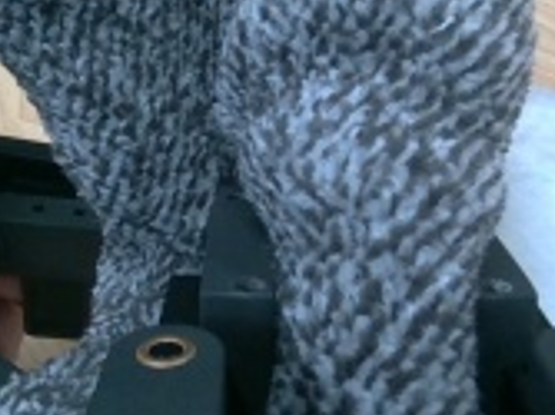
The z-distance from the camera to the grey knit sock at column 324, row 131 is eight centimetres.
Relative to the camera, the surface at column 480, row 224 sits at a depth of seven centimetres.
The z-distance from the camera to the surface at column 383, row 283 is seven centimetres.
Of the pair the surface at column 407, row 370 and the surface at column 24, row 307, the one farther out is the surface at column 24, row 307.
